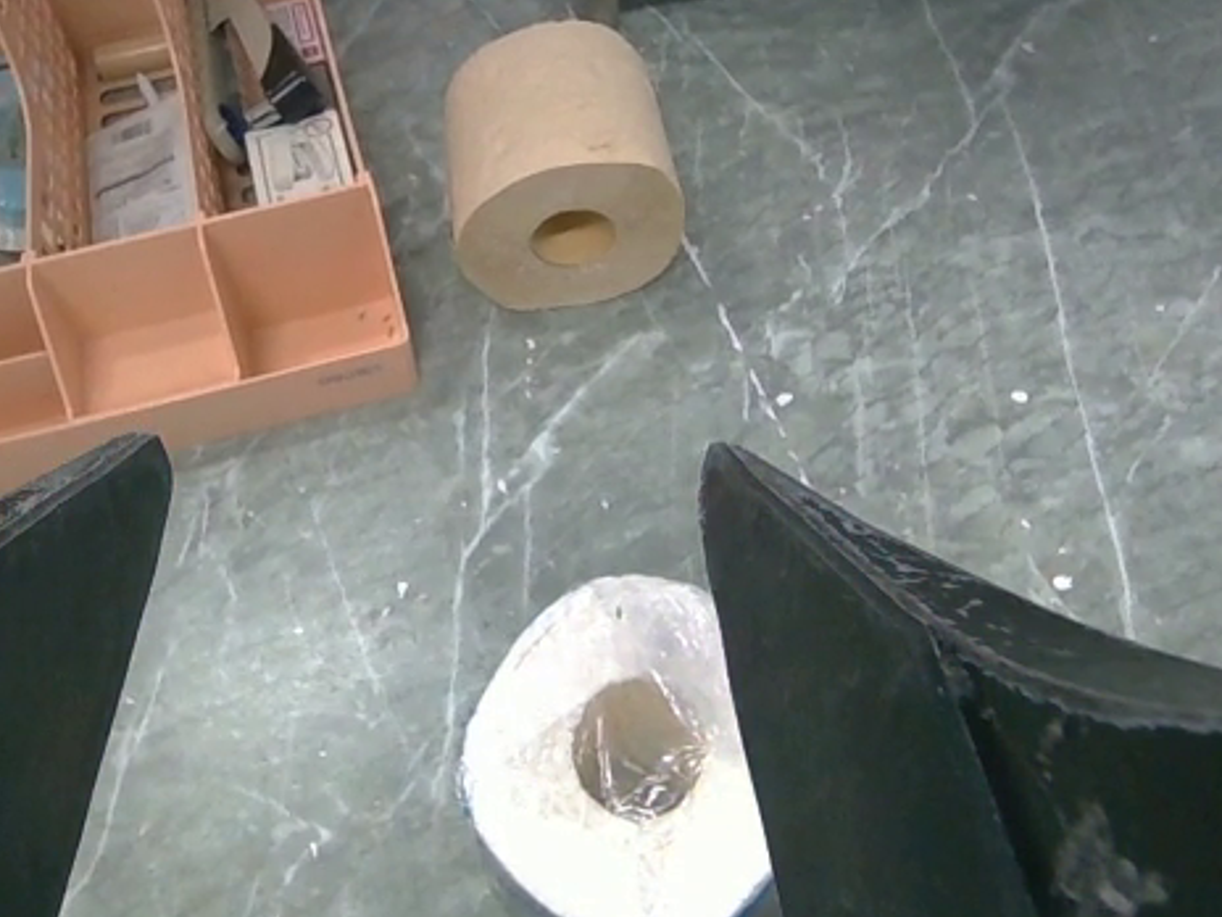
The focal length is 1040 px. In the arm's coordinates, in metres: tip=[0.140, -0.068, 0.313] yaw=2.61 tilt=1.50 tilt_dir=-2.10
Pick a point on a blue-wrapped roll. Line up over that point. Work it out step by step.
Blue-wrapped roll: pixel (620, 805)
Spot straight below the gripper: (523, 790)
Error right in the image ≈ 0.028 m
Error up in the image ≈ -0.004 m
Image right, in the arm's axes = (cos(yaw), sin(yaw)) = (cos(2.61), sin(2.61)) = (-0.862, 0.507)
Image up, in the arm's axes = (-sin(yaw), cos(yaw)) = (-0.507, -0.862)
Move = error right × image right + error up × image up = 0.028 × (-0.862, 0.507) + (-0.004) × (-0.507, -0.862) = (-0.022, 0.018) m
Goal = tip + move = (0.140, -0.068) + (-0.022, 0.018) = (0.118, -0.050) m
Distance to move = √((-0.022)² + 0.018²) = 0.028 m
Lined up to begin with (within 0.02 m)? 0.028 ≥ 0.02, so no
